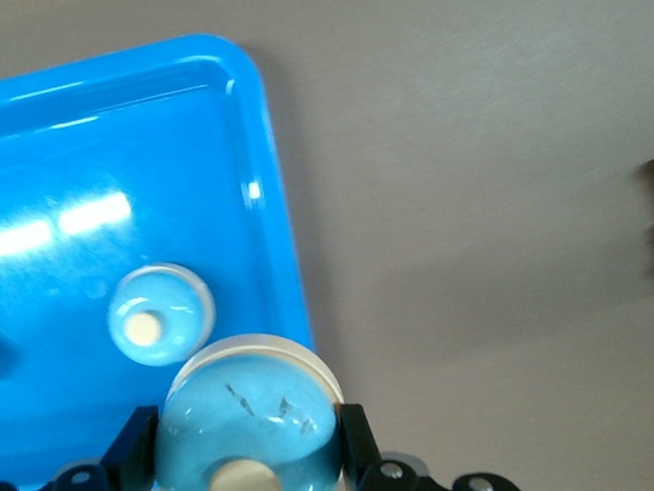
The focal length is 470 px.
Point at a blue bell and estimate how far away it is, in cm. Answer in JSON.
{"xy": [244, 455], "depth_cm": 12.7}
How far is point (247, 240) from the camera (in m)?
0.296
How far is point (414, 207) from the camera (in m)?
0.289
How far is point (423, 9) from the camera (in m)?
0.275
